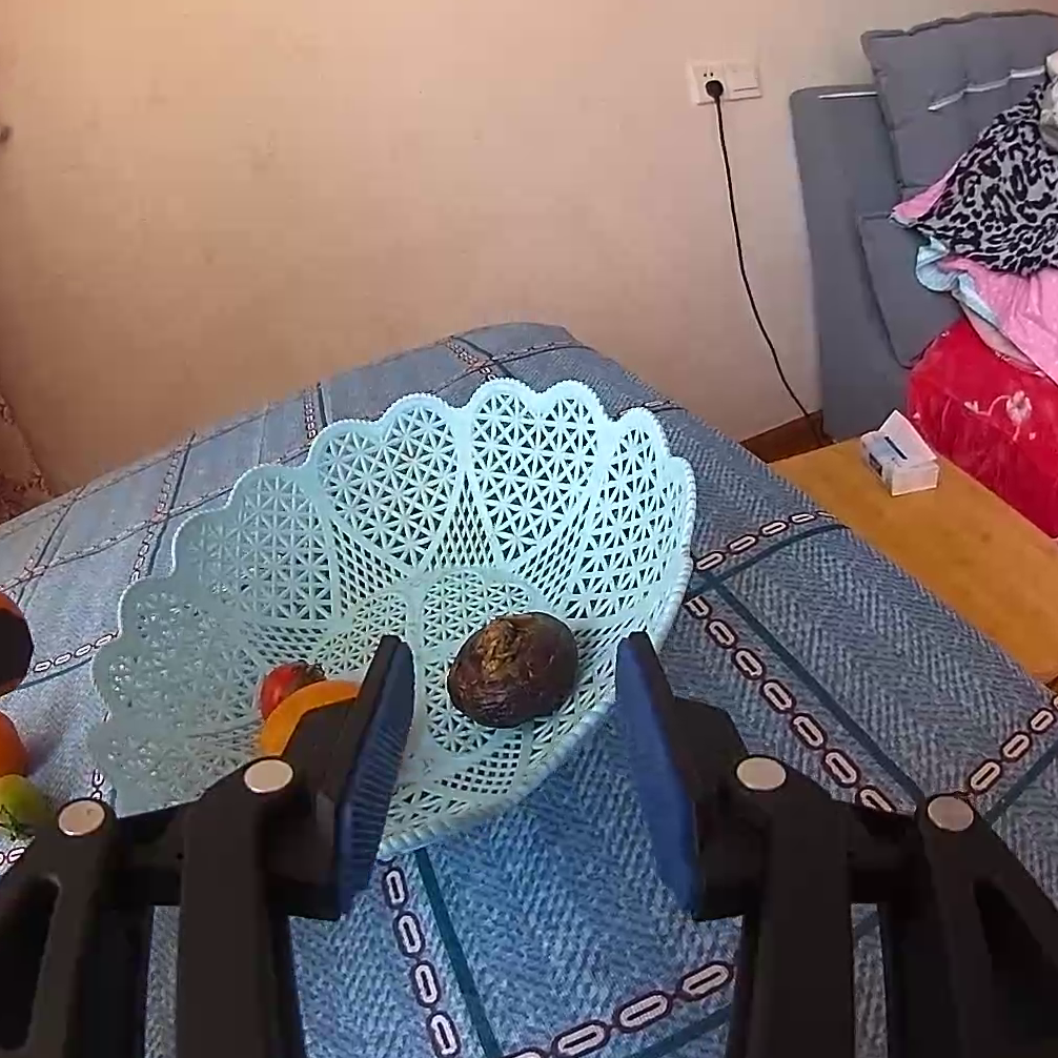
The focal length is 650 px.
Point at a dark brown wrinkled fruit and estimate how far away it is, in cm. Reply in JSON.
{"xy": [511, 673], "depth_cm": 18.4}
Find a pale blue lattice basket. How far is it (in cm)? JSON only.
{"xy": [424, 521], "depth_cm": 29.1}
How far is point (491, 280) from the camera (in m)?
1.19
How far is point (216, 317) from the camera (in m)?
1.07
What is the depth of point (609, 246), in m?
1.23
